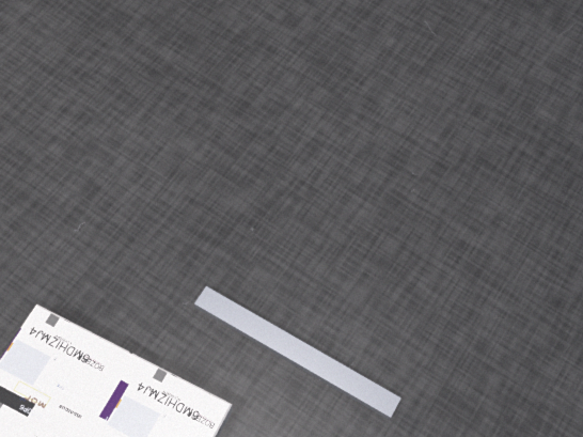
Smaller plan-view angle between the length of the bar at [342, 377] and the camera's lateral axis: 30°
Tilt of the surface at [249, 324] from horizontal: 0°
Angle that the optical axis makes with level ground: 64°
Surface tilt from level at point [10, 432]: 0°
